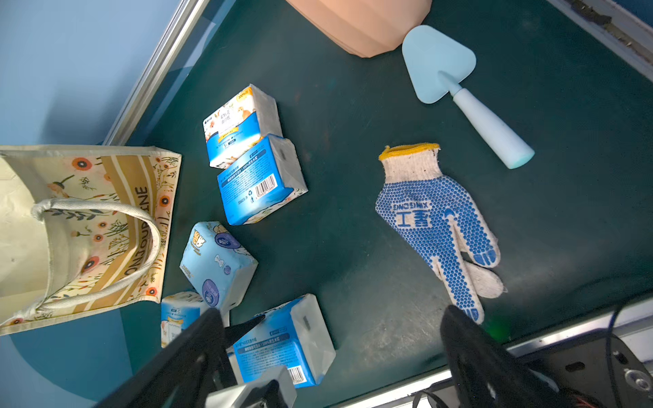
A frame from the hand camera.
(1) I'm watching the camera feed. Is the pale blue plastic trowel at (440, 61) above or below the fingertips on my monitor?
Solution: above
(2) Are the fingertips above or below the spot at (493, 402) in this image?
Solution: above
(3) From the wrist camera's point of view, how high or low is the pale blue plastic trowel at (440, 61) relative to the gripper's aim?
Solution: up 9.9 cm
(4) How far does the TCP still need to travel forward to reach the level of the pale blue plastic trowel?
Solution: 26.6 cm
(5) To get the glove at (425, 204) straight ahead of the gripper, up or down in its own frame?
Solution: down
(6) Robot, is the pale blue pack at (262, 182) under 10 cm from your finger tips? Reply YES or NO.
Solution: NO
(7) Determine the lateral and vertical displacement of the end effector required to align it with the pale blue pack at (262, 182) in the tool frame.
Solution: left 10.0 cm; down 5.2 cm
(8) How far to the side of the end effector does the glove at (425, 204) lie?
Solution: right 12.4 cm
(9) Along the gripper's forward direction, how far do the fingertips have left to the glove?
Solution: 19.4 cm
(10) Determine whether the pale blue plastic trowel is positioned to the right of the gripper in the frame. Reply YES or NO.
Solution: YES
